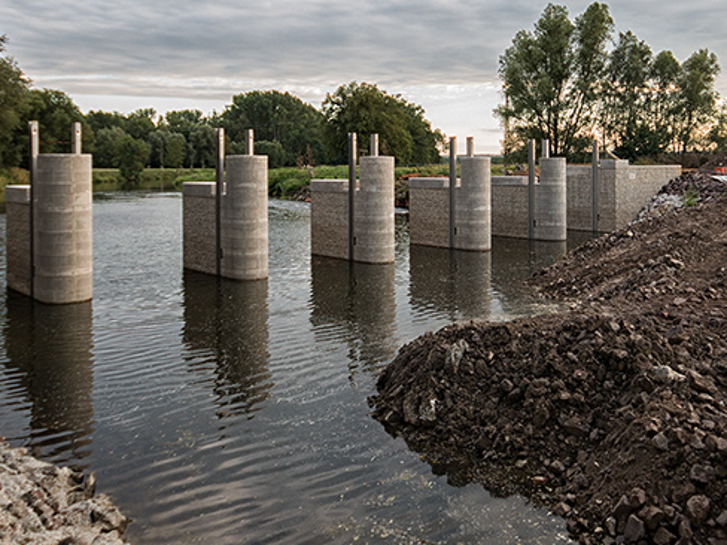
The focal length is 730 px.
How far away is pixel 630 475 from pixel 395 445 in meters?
3.23

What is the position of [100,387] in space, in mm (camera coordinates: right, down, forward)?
(-4185, 1856, 12834)

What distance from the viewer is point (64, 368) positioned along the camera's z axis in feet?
46.3

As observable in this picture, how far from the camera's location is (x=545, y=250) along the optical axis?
3101 cm

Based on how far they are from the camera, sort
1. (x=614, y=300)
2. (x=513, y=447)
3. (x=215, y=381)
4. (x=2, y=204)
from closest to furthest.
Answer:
(x=513, y=447) → (x=215, y=381) → (x=614, y=300) → (x=2, y=204)

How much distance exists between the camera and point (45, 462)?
955cm

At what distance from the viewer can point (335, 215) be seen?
2761cm

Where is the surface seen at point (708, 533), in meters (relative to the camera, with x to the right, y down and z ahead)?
(3.15, 2.39, 6.39)

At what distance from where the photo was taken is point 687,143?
220ft

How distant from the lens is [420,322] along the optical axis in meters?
17.4

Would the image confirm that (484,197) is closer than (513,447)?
No

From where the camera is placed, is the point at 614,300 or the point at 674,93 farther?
the point at 674,93

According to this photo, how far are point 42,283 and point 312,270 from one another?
892 centimetres

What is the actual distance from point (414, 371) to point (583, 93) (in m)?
55.5

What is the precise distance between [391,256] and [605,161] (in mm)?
15695

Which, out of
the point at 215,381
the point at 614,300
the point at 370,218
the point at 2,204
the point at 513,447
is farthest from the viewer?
the point at 2,204

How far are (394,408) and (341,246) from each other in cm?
1743

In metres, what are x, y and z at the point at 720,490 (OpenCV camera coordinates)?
(3.42, 2.09, 6.66)

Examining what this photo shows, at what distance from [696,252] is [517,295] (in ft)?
17.9

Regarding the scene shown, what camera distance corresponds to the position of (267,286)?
22.8 meters

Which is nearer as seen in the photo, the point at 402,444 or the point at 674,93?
the point at 402,444

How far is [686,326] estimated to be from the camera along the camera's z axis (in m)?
12.2

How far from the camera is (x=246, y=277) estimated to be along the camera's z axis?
912 inches
